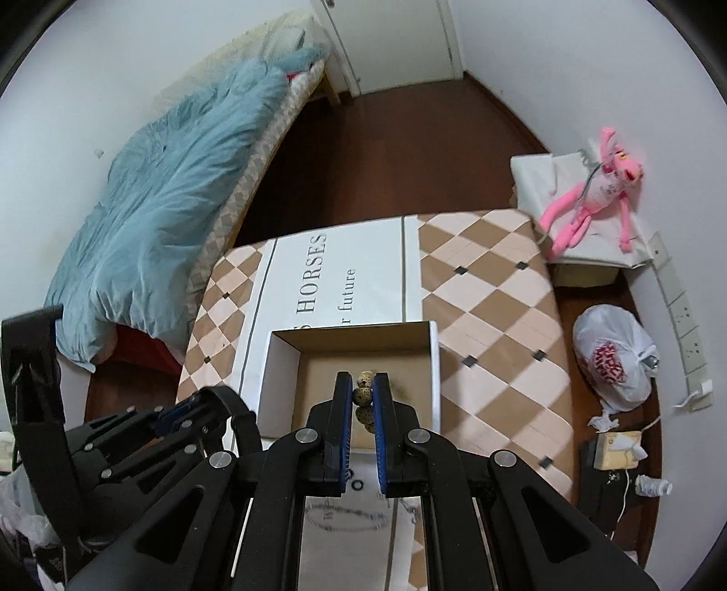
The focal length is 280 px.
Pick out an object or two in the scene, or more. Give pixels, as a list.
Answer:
- bead bracelet (365,394)

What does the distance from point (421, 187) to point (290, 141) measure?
46.33 inches

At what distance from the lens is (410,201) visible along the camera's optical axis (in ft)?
3.475

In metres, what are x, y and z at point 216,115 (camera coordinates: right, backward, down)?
(-0.598, -0.842, -0.801)

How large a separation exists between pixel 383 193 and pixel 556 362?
103.6 centimetres

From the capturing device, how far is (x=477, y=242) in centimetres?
35.8

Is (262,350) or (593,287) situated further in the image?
(593,287)

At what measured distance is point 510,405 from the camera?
255mm

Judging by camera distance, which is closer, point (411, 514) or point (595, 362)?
point (411, 514)

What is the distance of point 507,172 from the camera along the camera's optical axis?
993mm

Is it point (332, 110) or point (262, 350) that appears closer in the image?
point (262, 350)

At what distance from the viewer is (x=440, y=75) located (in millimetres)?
1601

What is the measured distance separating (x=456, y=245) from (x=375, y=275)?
4.77 inches

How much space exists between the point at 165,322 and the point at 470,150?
1.367 meters

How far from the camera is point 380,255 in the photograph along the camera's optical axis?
395 millimetres

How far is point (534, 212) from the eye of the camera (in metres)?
0.647

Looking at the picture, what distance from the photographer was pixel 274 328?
393mm

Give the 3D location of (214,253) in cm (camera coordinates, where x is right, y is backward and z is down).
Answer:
(-34.5, -59.0, -13.1)
